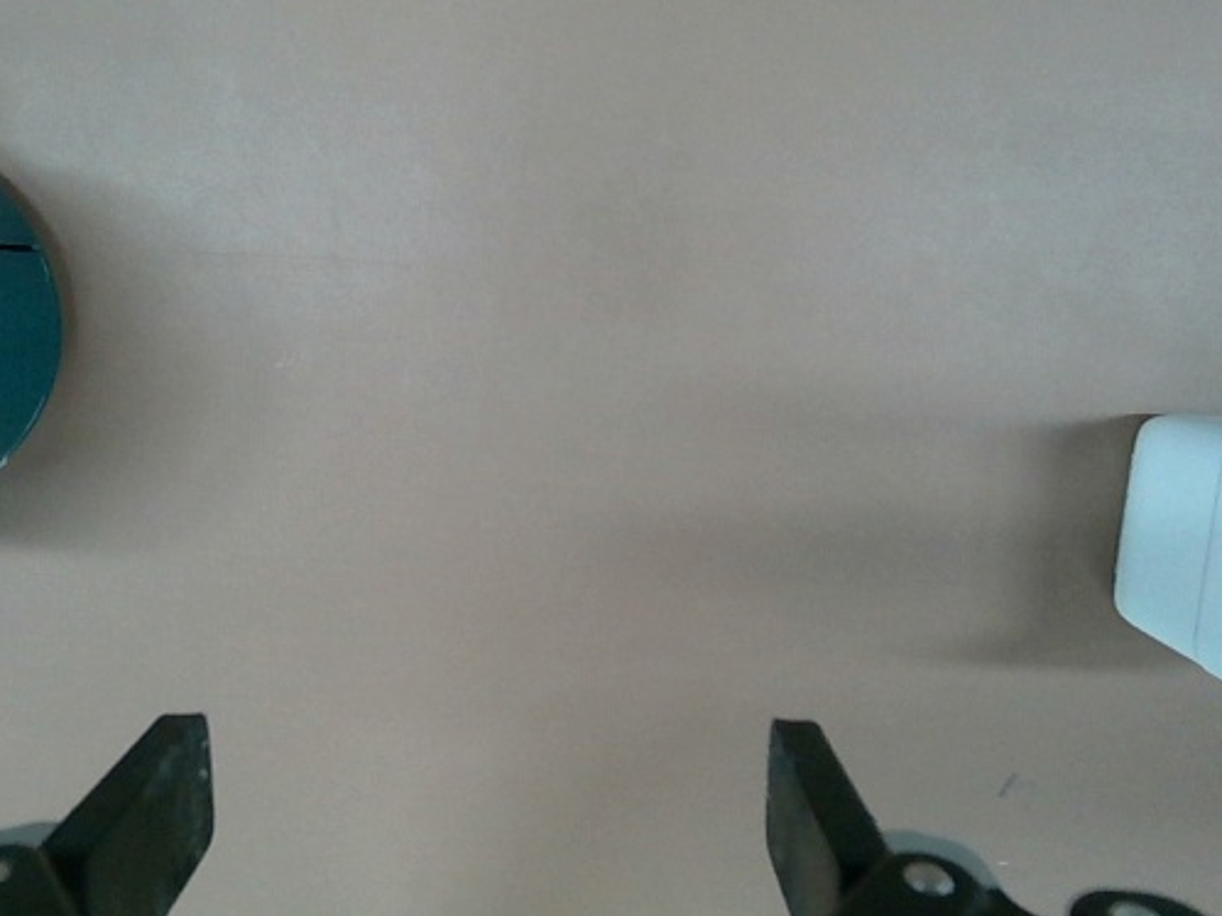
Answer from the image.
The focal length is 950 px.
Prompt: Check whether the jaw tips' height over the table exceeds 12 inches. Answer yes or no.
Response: yes

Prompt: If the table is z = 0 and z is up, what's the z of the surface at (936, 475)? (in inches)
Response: 0.0 inches

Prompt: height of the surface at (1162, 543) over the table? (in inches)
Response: 2.1 inches

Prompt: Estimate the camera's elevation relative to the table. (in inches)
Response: 24.1 inches

